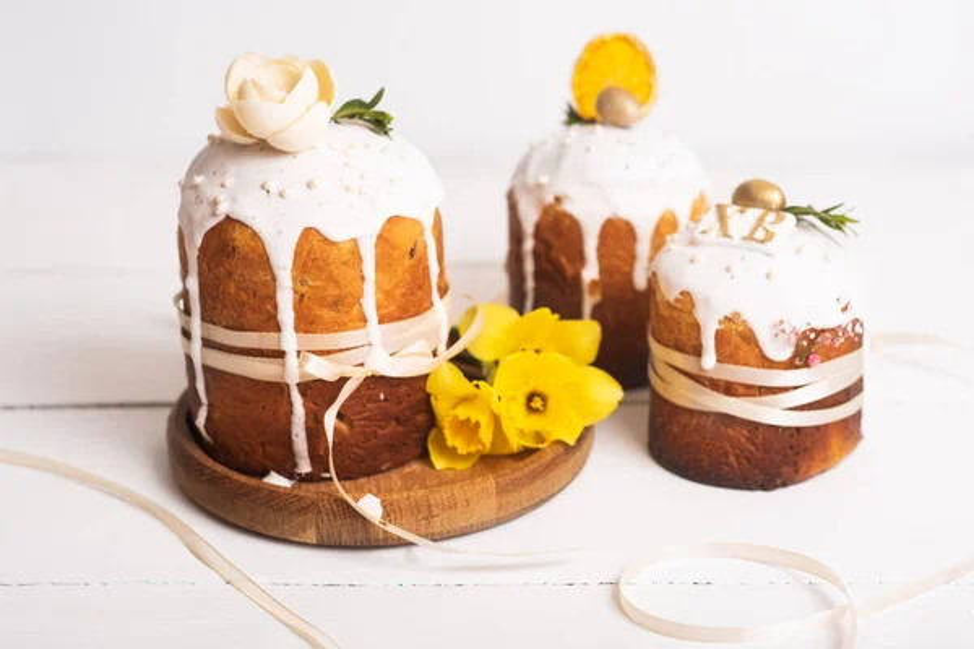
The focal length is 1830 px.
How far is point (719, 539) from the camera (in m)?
0.730
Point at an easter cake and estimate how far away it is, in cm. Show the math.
Pixel: (309, 278)
Endpoints: (296, 60), (318, 479)
Size in the image = √((318 - 296)² + (479 - 60)²) = 420 px
Real size ≈ 16.7 cm
Depth = focal length · real size / size in the image = 1830 · 16.7 / 420 = 72.8 cm
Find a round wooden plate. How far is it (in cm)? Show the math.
Pixel: (395, 490)
Endpoints: (181, 487), (564, 487)
Size in the image = 564 - 181 = 383 px
Real size ≈ 15.3 cm
Depth = focal length · real size / size in the image = 1830 · 15.3 / 383 = 73.1 cm
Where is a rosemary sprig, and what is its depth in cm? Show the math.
Pixel: (825, 216)
Endpoints: (784, 208), (856, 223)
Size in the image = √((856 - 784)² + (223 - 208)²) = 74 px
Real size ≈ 3.1 cm
Depth = focal length · real size / size in the image = 1830 · 3.1 / 74 = 76.7 cm
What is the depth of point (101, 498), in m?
0.762
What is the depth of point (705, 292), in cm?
74.6
